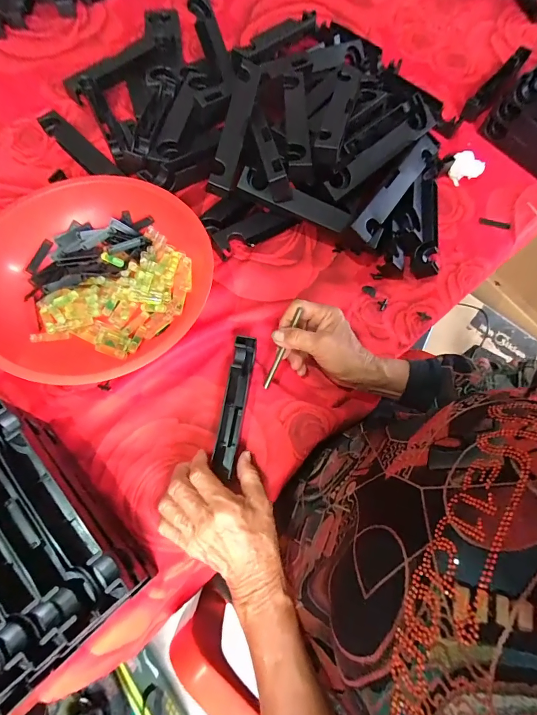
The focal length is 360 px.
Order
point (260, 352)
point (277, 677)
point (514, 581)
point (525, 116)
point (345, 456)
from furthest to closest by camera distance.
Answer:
point (525, 116) > point (260, 352) > point (345, 456) > point (277, 677) > point (514, 581)

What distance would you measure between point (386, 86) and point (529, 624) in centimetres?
70.0

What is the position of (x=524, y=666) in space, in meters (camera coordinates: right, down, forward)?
(0.098, 0.119, 0.138)

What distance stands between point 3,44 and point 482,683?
3.310 feet

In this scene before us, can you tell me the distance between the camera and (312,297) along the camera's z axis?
0.469m

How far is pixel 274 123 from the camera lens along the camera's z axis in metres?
0.508

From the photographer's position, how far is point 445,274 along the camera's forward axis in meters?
0.500

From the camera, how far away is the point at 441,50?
2.188 ft

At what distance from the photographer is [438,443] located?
0.257 m

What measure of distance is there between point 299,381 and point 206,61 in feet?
1.653

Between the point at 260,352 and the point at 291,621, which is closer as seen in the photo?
the point at 291,621

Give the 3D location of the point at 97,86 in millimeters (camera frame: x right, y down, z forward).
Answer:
(-259, -411, 546)

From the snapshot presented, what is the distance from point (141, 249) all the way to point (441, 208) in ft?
1.433

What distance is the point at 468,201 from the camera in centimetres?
55.3

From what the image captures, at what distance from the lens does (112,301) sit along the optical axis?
17.14 inches

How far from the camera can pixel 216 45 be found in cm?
53.8

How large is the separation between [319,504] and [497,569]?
204 mm

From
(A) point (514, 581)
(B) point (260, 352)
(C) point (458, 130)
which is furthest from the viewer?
(C) point (458, 130)

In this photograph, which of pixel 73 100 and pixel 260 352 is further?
pixel 73 100

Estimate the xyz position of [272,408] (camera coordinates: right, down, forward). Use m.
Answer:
(0.004, 0.057, 0.408)

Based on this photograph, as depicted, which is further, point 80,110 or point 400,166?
point 80,110

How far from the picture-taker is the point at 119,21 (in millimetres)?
675

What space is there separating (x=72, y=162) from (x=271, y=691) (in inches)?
25.63
